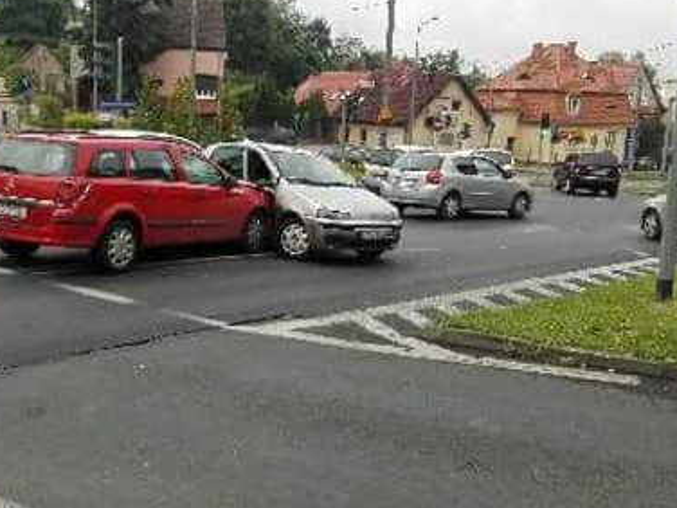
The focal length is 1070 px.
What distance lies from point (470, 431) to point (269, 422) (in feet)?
4.31

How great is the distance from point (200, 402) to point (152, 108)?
2652 cm

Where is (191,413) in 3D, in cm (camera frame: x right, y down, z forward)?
(-97, 105, 699)

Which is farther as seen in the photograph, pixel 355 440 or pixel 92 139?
pixel 92 139

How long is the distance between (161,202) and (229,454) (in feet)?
25.7

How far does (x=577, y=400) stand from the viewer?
26.8 ft

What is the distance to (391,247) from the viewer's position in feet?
52.5

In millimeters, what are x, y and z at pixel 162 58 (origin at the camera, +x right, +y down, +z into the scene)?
(-12199, -13587, 73773)

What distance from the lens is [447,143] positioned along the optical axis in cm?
8059

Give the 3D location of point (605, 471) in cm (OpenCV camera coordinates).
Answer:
(156, 127, 634)

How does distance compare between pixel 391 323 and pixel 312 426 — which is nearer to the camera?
pixel 312 426

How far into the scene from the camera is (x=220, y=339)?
9603mm

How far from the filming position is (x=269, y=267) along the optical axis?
47.8 ft

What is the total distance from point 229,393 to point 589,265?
38.0 feet

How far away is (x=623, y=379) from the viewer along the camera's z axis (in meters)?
9.11

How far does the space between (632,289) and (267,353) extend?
240 inches

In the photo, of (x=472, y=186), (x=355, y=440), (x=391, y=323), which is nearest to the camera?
(x=355, y=440)

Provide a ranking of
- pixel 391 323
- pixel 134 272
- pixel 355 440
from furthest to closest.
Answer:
pixel 134 272 → pixel 391 323 → pixel 355 440

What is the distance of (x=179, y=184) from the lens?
13940mm

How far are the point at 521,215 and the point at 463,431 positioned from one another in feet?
69.9

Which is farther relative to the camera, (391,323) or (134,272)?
(134,272)

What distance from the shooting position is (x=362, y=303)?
12.2m

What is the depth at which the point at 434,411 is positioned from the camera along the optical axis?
748 cm
